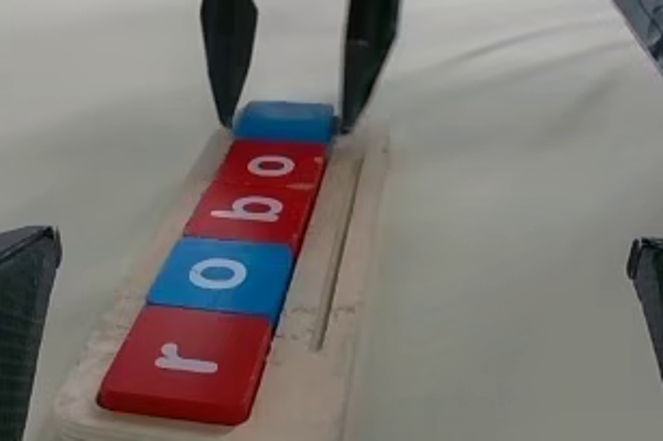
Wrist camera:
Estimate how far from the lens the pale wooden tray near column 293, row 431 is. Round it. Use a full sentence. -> Along the camera's viewing axis, the pale wooden tray near column 293, row 431 is 16 centimeters out.
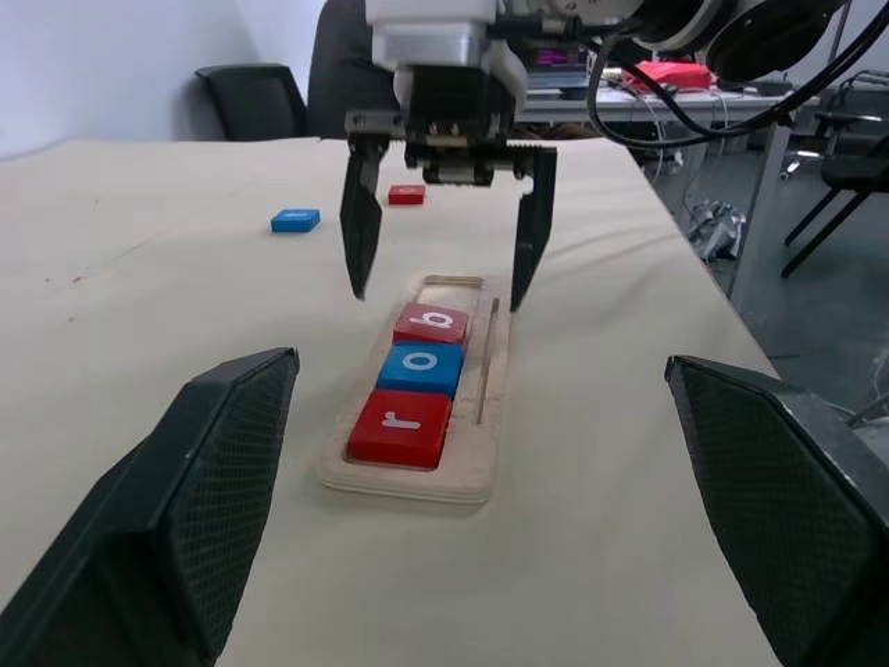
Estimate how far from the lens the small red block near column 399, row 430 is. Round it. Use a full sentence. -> Along the camera's viewing axis, the small red block near column 399, row 430 is 18 centimeters out.
